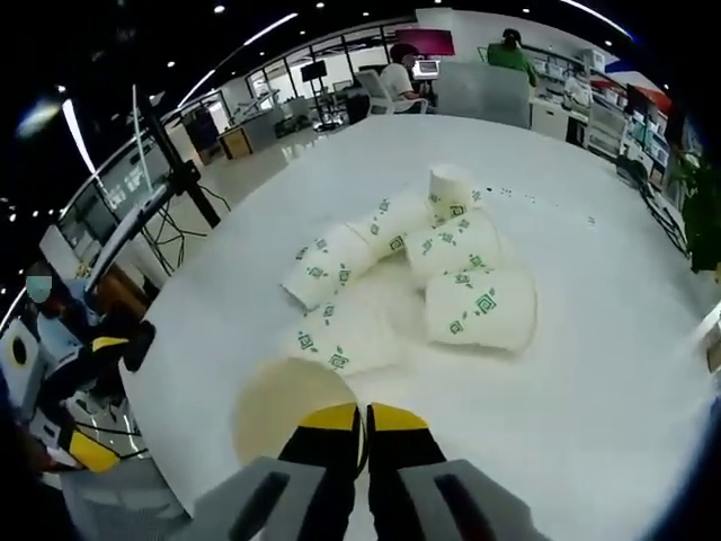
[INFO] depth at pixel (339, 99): 126.9 inches
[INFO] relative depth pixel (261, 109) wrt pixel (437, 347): 121.3 inches
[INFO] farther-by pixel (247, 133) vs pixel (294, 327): 116.7 inches
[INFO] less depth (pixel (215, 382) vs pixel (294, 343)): pixel (294, 343)
